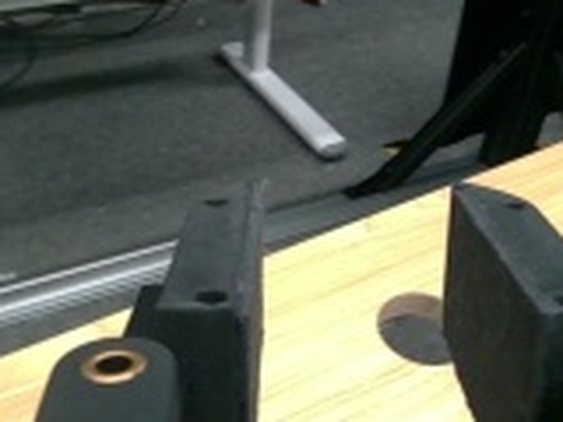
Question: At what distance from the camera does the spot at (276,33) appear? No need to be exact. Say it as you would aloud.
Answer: seven feet

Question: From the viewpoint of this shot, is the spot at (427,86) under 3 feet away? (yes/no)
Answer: no

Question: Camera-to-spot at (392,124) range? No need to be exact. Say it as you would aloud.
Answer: six feet

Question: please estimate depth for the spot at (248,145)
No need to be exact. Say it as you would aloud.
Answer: five feet

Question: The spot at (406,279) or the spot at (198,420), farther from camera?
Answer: the spot at (406,279)

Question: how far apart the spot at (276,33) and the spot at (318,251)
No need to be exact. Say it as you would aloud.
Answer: six feet

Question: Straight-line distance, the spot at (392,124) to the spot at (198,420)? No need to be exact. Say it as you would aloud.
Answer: six feet

